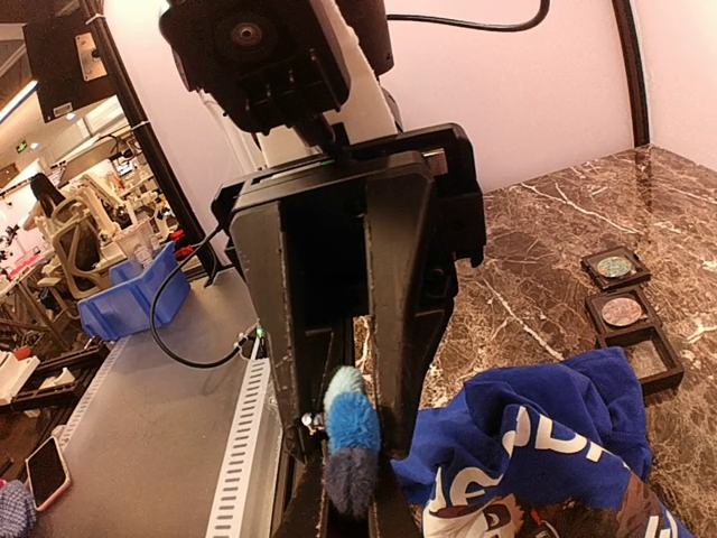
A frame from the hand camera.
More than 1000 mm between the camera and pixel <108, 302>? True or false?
False
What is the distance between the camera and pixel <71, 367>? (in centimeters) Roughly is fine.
67 cm
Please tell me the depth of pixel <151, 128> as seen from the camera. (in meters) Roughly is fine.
0.66 m
